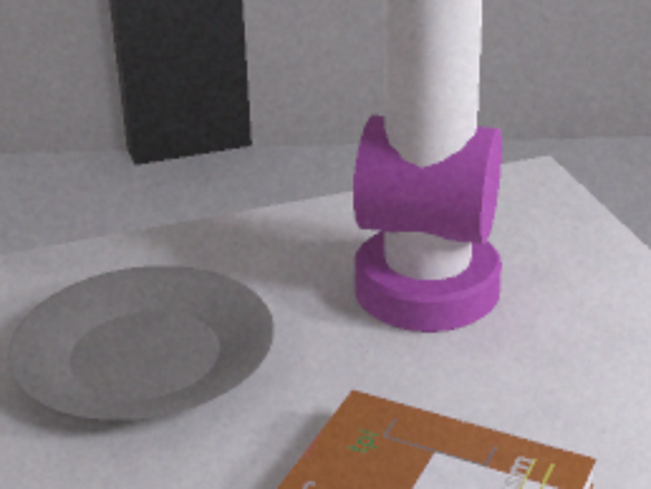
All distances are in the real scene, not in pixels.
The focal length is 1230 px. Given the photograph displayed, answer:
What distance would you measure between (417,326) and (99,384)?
24.3cm

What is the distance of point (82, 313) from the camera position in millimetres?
975

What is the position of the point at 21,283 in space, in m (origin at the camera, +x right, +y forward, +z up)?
(-0.252, 1.034, -0.032)

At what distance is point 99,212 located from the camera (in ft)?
9.213

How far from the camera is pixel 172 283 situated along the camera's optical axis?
3.286 feet

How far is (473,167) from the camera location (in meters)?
0.897

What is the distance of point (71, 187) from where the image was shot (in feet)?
9.558

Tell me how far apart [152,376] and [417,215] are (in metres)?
0.229

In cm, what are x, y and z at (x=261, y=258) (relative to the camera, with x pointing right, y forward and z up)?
(-5.5, 105.7, -1.2)

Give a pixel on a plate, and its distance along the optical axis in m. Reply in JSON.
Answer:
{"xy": [140, 344], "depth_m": 0.949}

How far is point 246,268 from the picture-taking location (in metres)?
1.044

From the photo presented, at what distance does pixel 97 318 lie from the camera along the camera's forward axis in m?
0.976

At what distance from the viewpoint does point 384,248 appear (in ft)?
3.225
